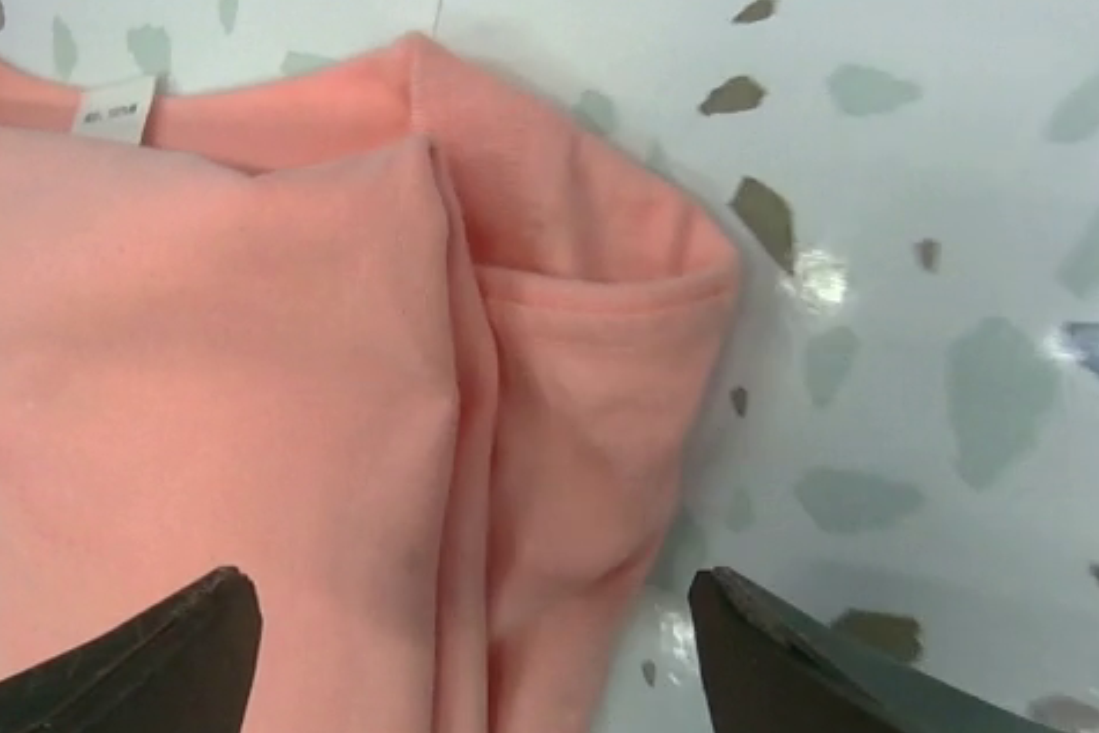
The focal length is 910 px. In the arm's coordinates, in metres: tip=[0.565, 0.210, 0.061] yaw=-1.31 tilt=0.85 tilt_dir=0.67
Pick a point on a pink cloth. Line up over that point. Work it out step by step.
Pink cloth: pixel (364, 338)
Spot straight below the gripper: (520, 562)
Gap right in the image ≈ -0.021 m
Gap up in the image ≈ 0.041 m
Image right, in the arm's axes = (cos(yaw), sin(yaw)) = (cos(-1.31), sin(-1.31)) = (0.258, -0.966)
Image up, in the arm's axes = (-sin(yaw), cos(yaw)) = (0.966, 0.258)
Move = gap right × image right + gap up × image up = -0.021 × (0.258, -0.966) + 0.041 × (0.966, 0.258) = (0.034, 0.031) m
New position = tip + move = (0.565, 0.210) + (0.034, 0.031) = (0.599, 0.241) m
Distance to move = √(0.034² + 0.031²) = 0.046 m
Lined up to begin with (within 0.02 m)? 0.046 ≥ 0.02, so no
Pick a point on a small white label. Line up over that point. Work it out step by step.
Small white label: pixel (114, 112)
Spot straight below the gripper: (520, 562)
Gap right in the image ≈ -0.107 m
Gap up in the image ≈ 0.096 m
Image right, in the arm's axes = (cos(yaw), sin(yaw)) = (cos(-1.31), sin(-1.31)) = (0.258, -0.966)
Image up, in the arm's axes = (-sin(yaw), cos(yaw)) = (0.966, 0.258)
Move = gap right × image right + gap up × image up = -0.107 × (0.258, -0.966) + 0.096 × (0.966, 0.258) = (0.065, 0.128) m
New position = tip + move = (0.565, 0.210) + (0.065, 0.128) = (0.630, 0.338) m
Distance to move = √(0.065² + 0.128²) = 0.144 m
Lined up to begin with (within 0.02 m)? 0.144 ≥ 0.02, so no
